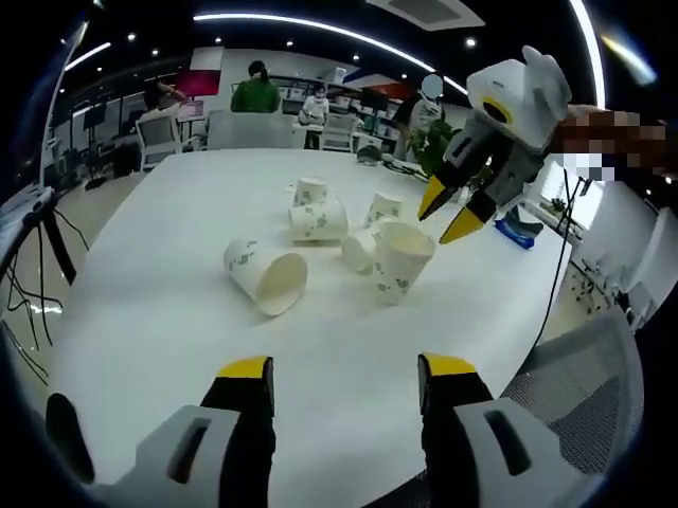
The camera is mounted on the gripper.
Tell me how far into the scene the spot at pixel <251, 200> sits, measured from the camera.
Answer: 18.3 in from the camera.
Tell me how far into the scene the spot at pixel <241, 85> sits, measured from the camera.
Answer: 62.3 in from the camera.
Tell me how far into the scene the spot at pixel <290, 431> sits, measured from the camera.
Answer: 5.4 in from the camera.
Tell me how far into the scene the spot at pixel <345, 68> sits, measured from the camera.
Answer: 152.9 in from the camera.
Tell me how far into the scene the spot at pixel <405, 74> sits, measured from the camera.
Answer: 166.6 in from the camera.
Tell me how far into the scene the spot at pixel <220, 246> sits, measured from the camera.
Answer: 12.3 in from the camera.
